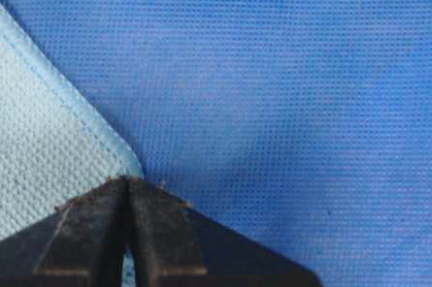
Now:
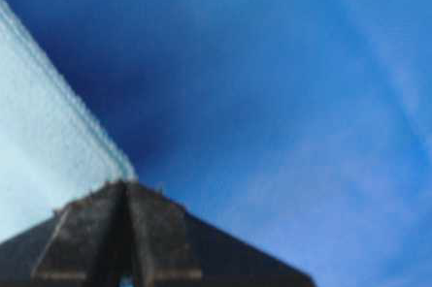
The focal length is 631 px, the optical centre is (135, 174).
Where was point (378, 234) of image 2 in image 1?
out of view
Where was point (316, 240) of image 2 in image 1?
out of view
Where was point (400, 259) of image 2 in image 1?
out of view
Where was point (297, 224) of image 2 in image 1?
out of view
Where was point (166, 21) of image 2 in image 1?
out of view
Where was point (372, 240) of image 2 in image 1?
out of view
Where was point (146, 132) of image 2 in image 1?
out of view
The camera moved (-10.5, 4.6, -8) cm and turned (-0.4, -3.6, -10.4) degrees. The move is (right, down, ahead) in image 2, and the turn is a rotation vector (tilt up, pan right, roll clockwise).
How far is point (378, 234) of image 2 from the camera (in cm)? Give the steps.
Match in image 1: out of view, so can't triangulate
Depth by eye ≈ 25.2 cm
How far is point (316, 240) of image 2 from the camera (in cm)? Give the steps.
Match in image 1: out of view, so can't triangulate
Depth by eye ≈ 25.4 cm
